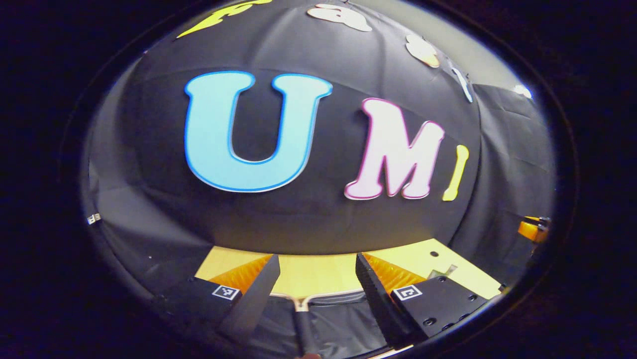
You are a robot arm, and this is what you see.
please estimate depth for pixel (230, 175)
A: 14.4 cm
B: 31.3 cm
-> B
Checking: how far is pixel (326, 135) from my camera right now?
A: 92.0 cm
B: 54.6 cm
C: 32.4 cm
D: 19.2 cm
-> C
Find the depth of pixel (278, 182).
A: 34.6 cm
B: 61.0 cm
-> A
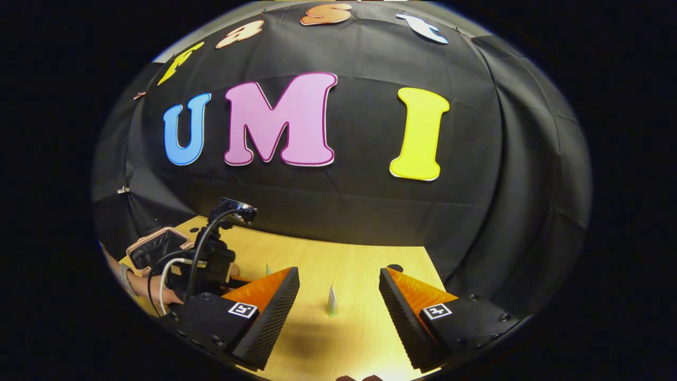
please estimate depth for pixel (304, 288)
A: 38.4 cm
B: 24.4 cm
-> A
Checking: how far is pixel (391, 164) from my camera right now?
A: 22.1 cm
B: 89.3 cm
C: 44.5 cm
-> C
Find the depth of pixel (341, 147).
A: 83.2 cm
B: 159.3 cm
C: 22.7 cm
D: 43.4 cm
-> D
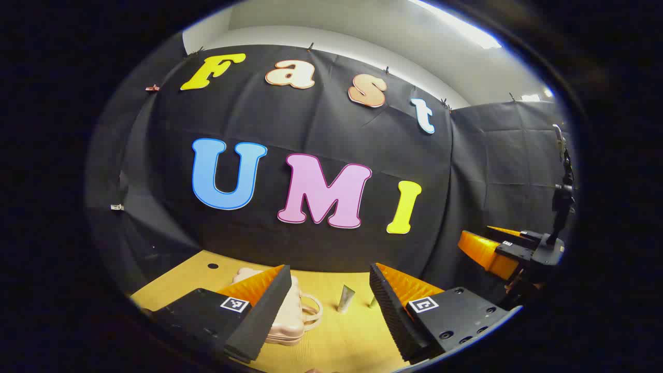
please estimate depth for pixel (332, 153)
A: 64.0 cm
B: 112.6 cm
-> A
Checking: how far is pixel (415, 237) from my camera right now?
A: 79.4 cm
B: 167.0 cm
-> A
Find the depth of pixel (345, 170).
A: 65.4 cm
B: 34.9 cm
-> A
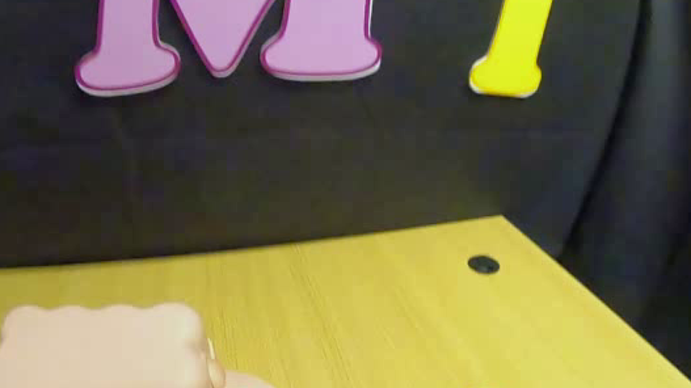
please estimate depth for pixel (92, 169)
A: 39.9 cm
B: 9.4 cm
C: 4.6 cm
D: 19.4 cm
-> A
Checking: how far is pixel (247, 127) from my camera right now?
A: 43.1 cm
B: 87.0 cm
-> A
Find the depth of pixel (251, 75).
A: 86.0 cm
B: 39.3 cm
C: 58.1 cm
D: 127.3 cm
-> B
